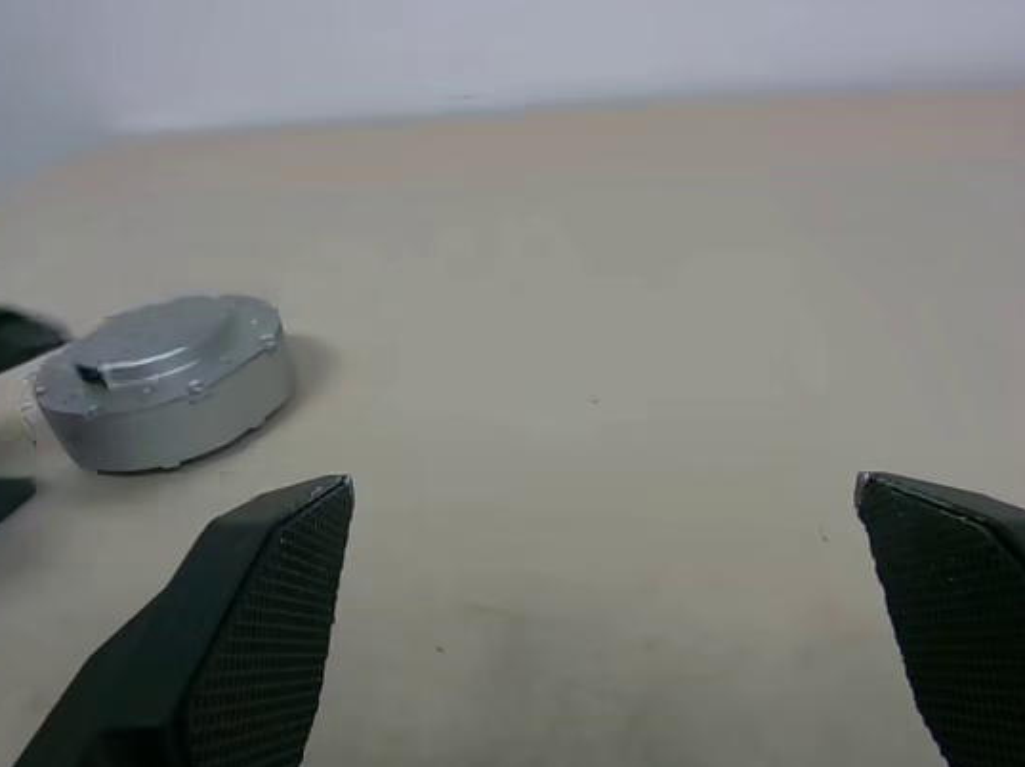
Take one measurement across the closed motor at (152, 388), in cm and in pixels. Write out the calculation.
Real size ≈ 8.2 cm
Opposite edges: (52, 430), (283, 334)
Apparent size = √((283 - 52)² + (430 - 334)²) = 250 px
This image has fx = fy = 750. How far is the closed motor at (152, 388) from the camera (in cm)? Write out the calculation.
Distance from the camera = focal length × real size / apparent size = 750 × 8.2 / 250 = 24.6 cm
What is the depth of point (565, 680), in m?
0.163
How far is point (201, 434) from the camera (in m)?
0.252
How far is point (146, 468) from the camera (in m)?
0.250
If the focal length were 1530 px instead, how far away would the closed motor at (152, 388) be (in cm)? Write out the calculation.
Distance from the camera = focal length × real size / apparent size = 1530 × 8.2 / 250 = 50.2 cm
